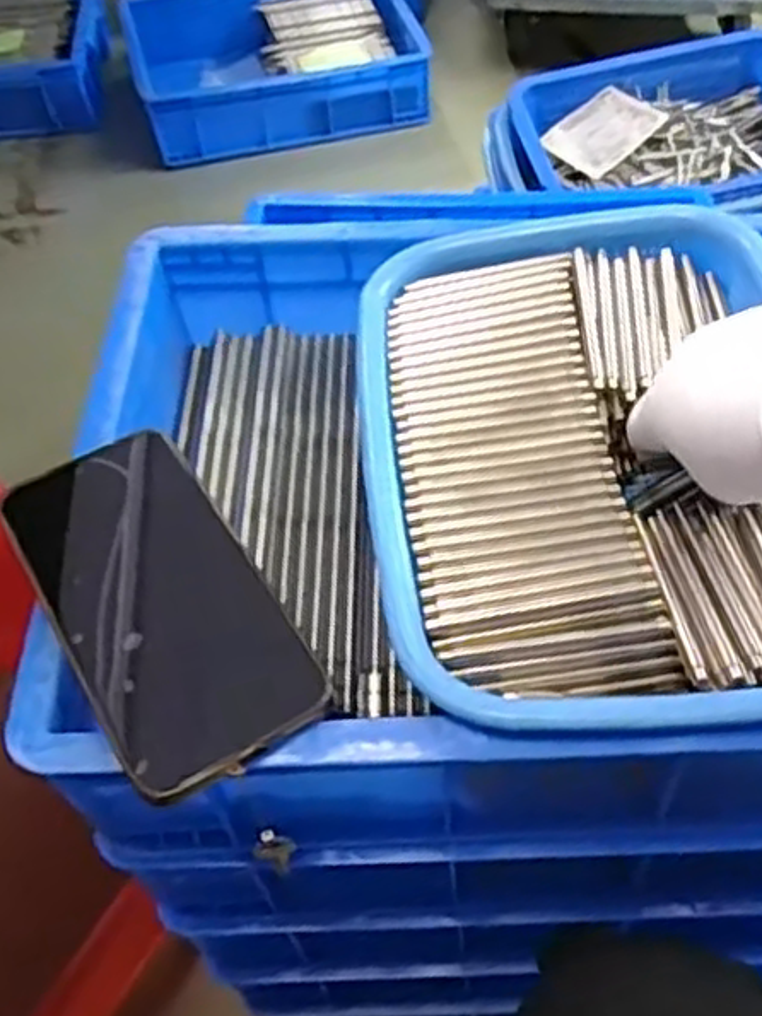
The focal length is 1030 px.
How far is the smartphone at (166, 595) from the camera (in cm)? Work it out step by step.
Edge pixels: (81, 454), (245, 763)
Actual size across the line of sight ≈ 13.5 cm
Size in pixels = √((245 - 81)² + (763 - 454)²) = 350 px
Distance from the camera = focal length × actual size / size in pixels = 1030 × 13.5 / 350 = 39.7 cm
